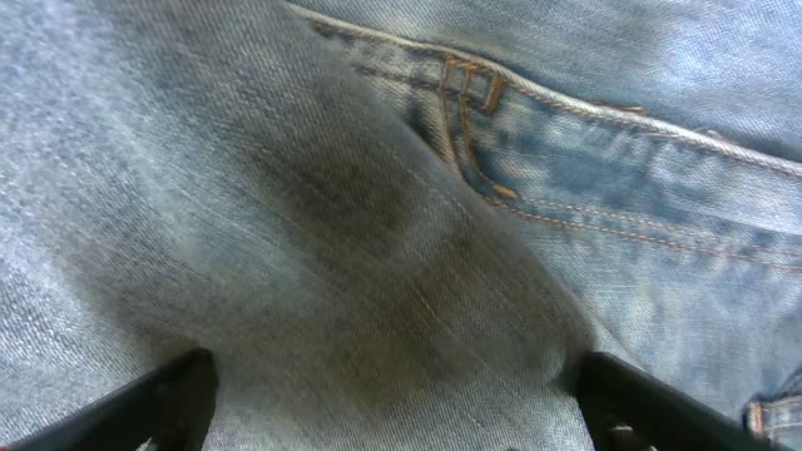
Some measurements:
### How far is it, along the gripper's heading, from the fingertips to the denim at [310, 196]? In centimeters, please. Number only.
1.2

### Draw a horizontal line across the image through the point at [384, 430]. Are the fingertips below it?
No

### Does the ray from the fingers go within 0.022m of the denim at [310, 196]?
No

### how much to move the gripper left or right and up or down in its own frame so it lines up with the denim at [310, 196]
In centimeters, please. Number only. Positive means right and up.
(-1.9, 3.9)

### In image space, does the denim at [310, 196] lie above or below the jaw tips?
Above

